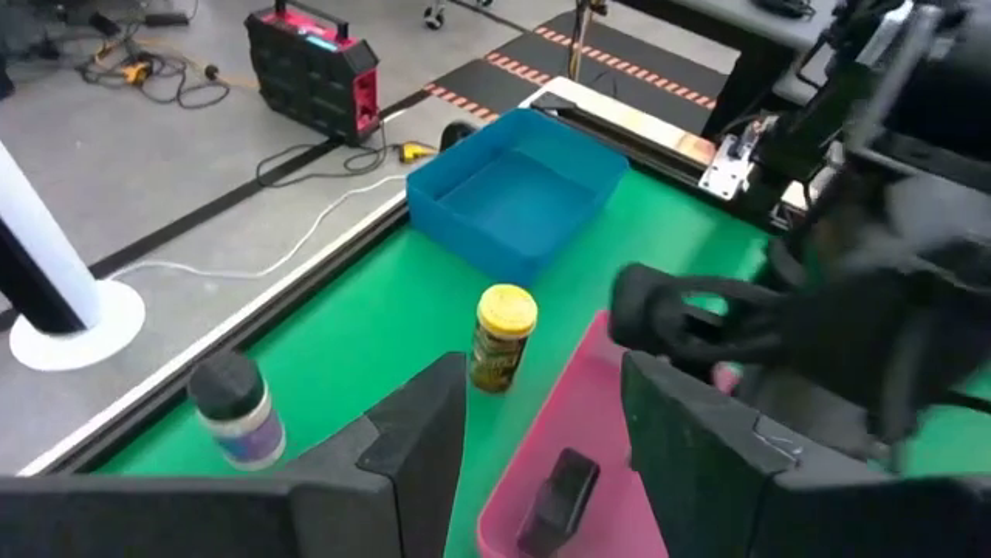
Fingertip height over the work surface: 34.6 cm.
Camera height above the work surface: 43.9 cm.
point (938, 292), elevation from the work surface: 33.6 cm.
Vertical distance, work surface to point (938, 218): 34.8 cm.
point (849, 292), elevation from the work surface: 32.2 cm.
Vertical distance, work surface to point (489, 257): 2.9 cm.
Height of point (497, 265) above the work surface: 2.5 cm.
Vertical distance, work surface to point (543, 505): 8.9 cm.
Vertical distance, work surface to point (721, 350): 22.2 cm.
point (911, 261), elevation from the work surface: 33.9 cm.
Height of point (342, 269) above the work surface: 0.0 cm.
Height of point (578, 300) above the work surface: 0.0 cm.
